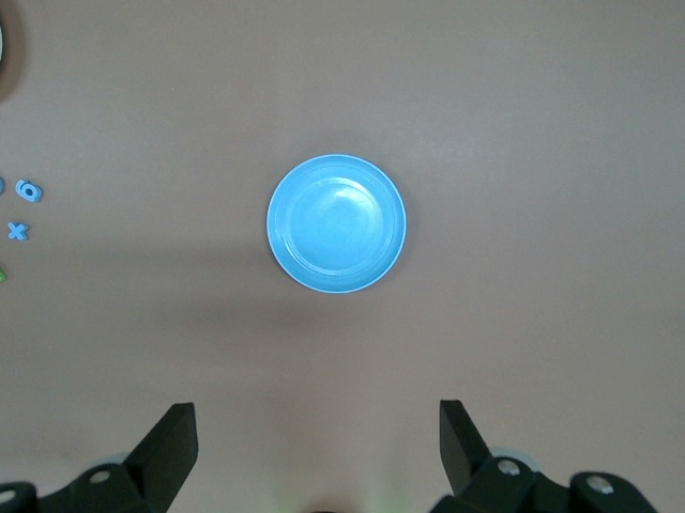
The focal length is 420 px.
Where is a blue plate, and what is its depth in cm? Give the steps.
Pixel: (336, 218)
Edge pixels: (267, 223), (406, 223)
Apparent size = 406 - 267 = 139 px
True size ≈ 19.8 cm
Distance from the camera = focal length * true size / apparent size = 420 * 19.8 / 139 = 59.8 cm
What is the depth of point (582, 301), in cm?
62.0
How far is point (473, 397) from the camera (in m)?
0.65
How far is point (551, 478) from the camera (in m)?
0.67
